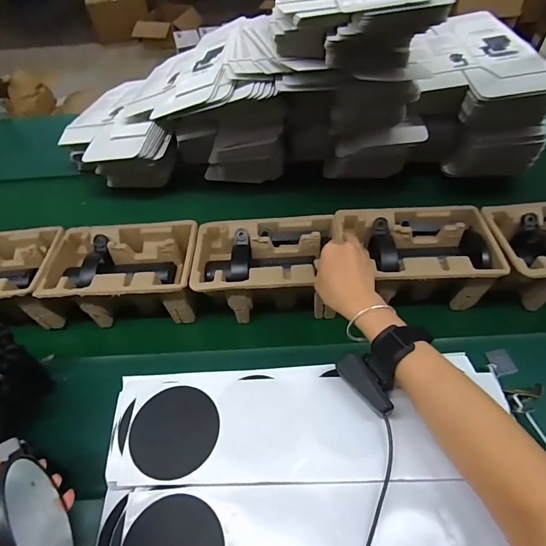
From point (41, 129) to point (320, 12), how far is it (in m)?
0.963

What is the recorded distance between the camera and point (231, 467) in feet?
1.249

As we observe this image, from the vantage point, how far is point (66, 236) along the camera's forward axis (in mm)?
615

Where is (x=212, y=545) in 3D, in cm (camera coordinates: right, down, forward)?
(-5.6, 25.1, 34.6)

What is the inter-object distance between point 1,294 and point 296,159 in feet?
2.007

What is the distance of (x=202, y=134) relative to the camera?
87.1 centimetres

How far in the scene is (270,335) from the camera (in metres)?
0.650

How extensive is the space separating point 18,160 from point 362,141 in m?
1.124

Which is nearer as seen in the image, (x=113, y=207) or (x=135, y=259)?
(x=135, y=259)

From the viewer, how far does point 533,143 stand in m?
0.722

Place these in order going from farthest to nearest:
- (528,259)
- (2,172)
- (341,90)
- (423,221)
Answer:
(2,172)
(341,90)
(423,221)
(528,259)

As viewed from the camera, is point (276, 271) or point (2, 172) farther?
point (2, 172)

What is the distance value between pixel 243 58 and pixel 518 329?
72.7 centimetres

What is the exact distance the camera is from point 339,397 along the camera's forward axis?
0.417 m

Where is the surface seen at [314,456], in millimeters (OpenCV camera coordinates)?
(43, 189, 386)

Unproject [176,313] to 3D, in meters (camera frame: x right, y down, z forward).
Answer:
(-0.151, 0.064, 0.591)

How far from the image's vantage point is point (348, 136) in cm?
78.5

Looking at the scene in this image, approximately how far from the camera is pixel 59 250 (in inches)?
23.56

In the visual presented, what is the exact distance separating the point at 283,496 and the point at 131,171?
28.41 inches

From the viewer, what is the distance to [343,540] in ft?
1.120

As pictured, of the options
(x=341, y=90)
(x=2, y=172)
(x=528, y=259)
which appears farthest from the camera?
(x=2, y=172)

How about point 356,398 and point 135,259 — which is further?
point 135,259

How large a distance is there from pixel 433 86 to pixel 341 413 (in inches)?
26.78
